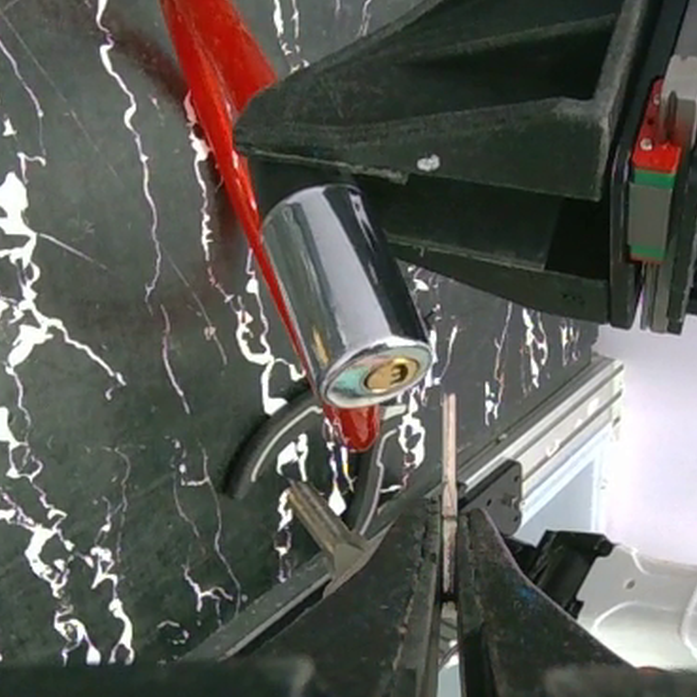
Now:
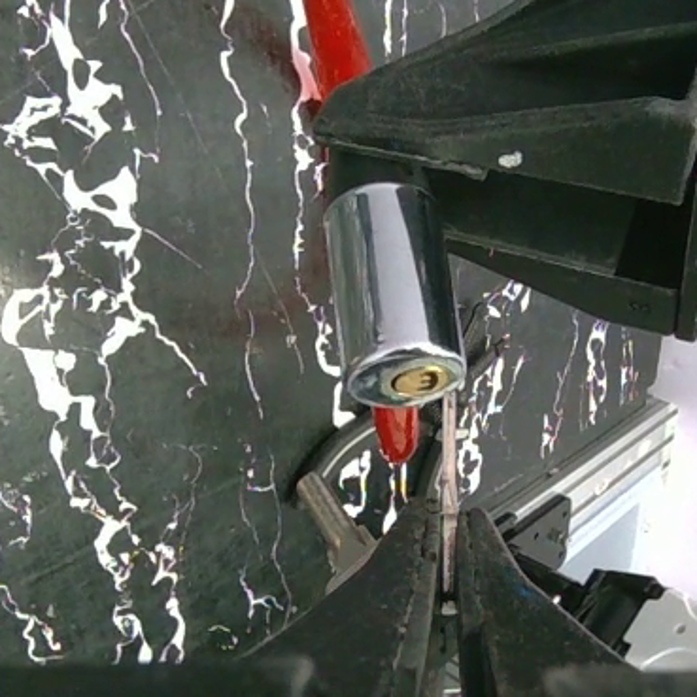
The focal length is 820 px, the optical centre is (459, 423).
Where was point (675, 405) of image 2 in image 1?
[620, 361]
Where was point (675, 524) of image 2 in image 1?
[628, 478]
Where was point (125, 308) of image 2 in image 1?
[29, 316]
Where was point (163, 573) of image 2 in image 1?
[102, 575]
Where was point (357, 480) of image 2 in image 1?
[296, 465]
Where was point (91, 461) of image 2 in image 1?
[12, 472]
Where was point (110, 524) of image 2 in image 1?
[40, 532]
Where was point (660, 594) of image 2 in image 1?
[609, 550]
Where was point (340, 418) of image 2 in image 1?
[271, 405]
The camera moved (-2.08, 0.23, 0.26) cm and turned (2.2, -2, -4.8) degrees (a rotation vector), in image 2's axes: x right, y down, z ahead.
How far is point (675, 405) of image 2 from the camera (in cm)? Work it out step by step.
Same point in image 1: (620, 361)
Lens distortion: small
Without the rotation = (620, 361) rotated by (-2.2, 2, 4.8) degrees = (653, 407)
Parallax in x = 653 - 675 = -22 px
Pixels from centre = 653 - 459 = 194 px
Depth = (focal length * move right - pixels from centre * move ahead) / parallax = (820 * (-2.08) - 194 * 0.26) / (-22) = (-1705.6 - 50.44) / (-22) = -1756.04 / (-22) = 79.8 cm
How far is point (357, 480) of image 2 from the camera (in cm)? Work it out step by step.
Same point in image 1: (296, 465)
Lens distortion: small
Without the rotation = (296, 465) rotated by (-2.2, 2, 4.8) degrees = (321, 484)
Parallax in x = 321 - 357 = -36 px
Pixels from centre = 321 - 459 = -138 px
Depth = (focal length * move right - pixels from centre * move ahead) / parallax = (820 * (-2.08) - (-138) * 0.26) / (-36) = (-1705.6 - (-35.88)) / (-36) = -1669.72 / (-36) = 46.4 cm
